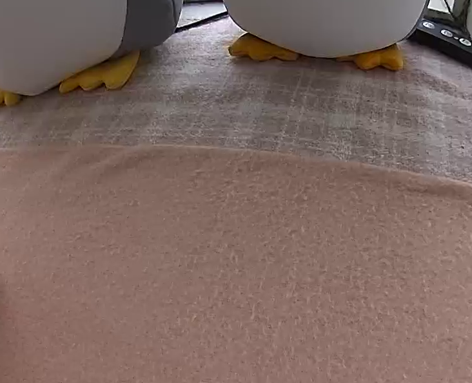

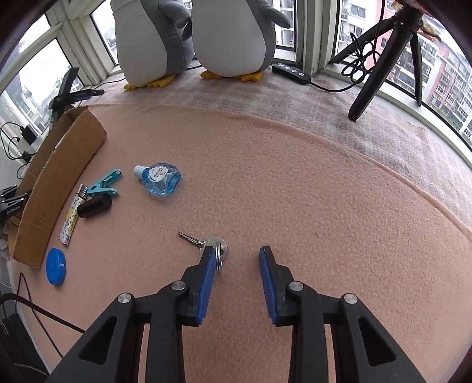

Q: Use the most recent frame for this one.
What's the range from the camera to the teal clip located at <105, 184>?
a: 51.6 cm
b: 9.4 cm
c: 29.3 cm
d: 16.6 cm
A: d
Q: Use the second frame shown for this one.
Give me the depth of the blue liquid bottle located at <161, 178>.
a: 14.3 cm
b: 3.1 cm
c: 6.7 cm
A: a
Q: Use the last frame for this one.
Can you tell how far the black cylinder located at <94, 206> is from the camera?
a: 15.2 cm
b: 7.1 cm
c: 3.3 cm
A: a
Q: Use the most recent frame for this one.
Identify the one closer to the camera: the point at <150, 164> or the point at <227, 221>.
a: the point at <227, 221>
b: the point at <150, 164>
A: a
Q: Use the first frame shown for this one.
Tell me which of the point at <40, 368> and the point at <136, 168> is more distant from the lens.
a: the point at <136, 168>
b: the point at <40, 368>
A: a
